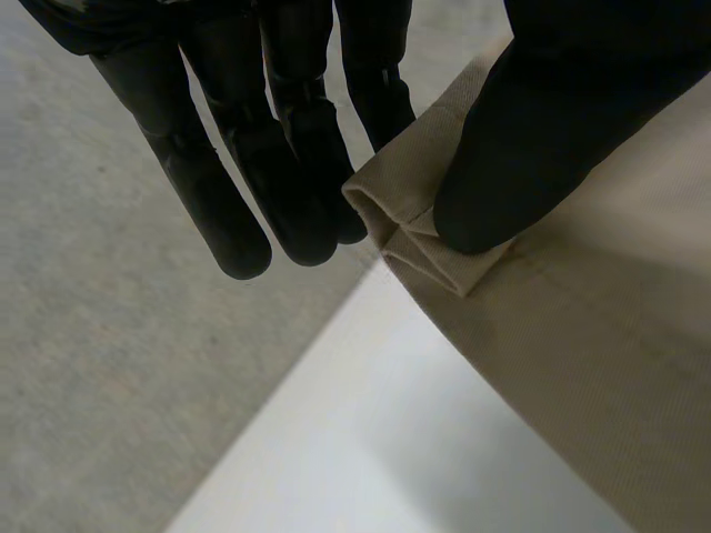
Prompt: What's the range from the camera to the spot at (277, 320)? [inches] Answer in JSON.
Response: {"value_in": 21.7}

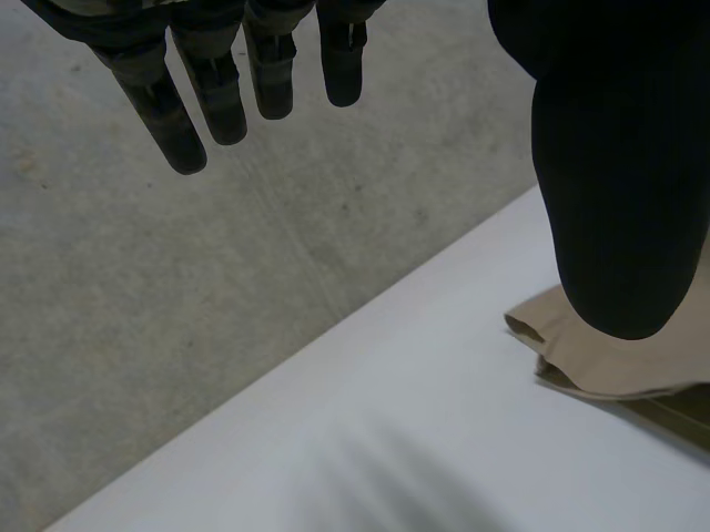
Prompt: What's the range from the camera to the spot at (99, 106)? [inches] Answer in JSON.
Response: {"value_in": 22.6}

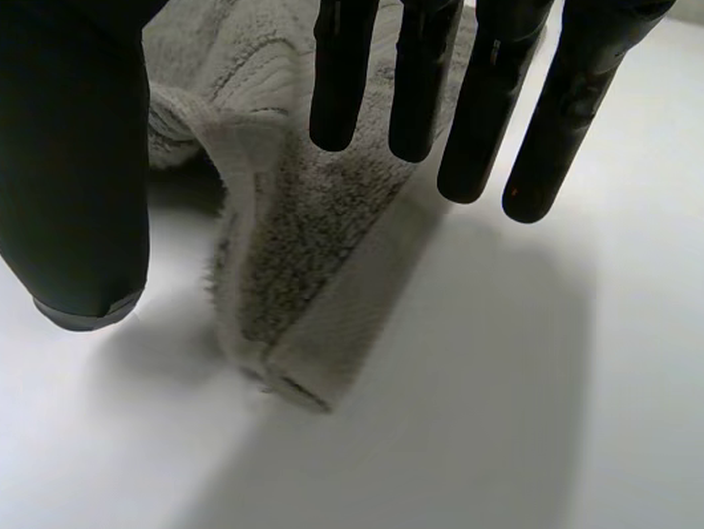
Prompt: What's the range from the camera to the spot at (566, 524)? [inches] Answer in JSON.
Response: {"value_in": 4.4}

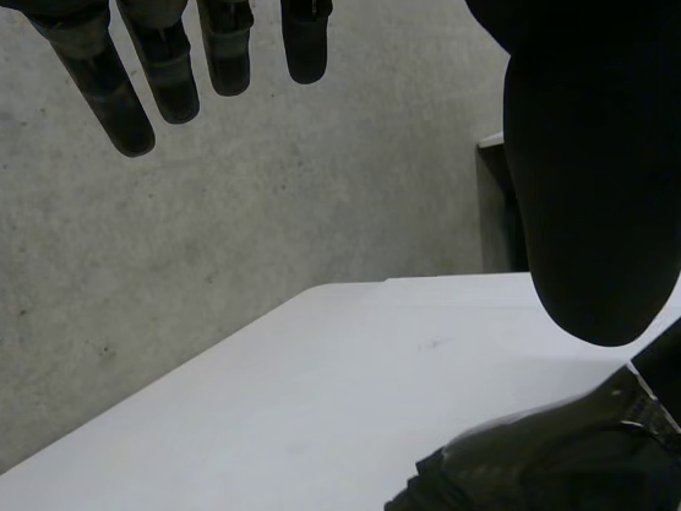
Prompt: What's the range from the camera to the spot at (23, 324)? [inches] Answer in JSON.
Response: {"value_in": 22.6}

